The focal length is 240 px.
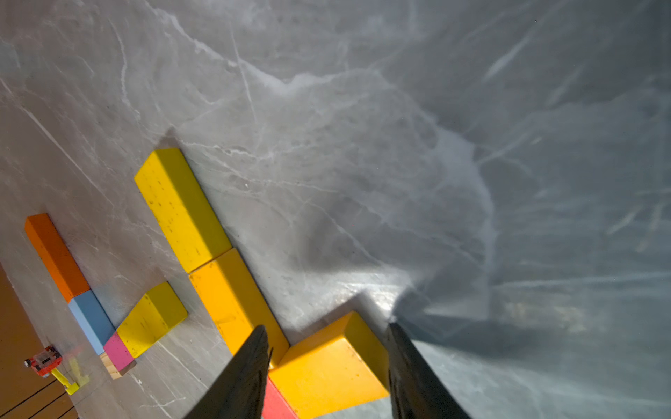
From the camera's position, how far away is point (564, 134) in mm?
62

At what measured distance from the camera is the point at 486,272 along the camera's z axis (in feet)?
0.259

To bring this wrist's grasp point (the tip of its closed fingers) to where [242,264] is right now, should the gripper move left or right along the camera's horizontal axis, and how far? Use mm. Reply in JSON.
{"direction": "left", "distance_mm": 48}

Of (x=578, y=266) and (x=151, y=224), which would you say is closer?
(x=578, y=266)

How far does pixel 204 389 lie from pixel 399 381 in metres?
0.190

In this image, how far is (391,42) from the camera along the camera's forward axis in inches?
2.90

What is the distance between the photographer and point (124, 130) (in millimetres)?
148

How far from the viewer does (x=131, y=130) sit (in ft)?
0.477

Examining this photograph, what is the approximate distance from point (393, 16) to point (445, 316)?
9.8 centimetres

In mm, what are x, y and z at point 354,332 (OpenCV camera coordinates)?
(11, 51, 100)

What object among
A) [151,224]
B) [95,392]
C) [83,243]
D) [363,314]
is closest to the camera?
[363,314]

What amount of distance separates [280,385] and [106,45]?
0.663 ft

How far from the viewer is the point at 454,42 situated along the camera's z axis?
0.220 ft

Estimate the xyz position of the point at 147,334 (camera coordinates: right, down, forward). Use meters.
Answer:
(-0.137, 0.092, 0.178)

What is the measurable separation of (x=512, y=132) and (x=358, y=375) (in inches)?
3.97

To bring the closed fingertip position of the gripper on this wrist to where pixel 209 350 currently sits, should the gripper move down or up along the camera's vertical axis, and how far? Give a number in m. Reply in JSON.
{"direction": "down", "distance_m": 0.050}

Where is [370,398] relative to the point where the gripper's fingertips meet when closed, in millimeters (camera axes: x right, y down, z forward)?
(17, 26, 5)

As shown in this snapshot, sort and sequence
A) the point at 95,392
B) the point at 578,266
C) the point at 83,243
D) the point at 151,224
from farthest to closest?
the point at 95,392 > the point at 83,243 > the point at 151,224 > the point at 578,266

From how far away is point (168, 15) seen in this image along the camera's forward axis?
0.109 m

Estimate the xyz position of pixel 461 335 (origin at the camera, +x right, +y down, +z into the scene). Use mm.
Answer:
(50, 46, 88)

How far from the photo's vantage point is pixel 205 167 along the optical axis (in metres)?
0.125

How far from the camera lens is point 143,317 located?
17.3 centimetres

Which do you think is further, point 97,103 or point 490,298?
point 97,103

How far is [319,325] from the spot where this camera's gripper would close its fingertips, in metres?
0.026

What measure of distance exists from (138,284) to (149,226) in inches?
2.65

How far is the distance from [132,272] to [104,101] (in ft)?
0.412

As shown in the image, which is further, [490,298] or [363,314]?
[363,314]
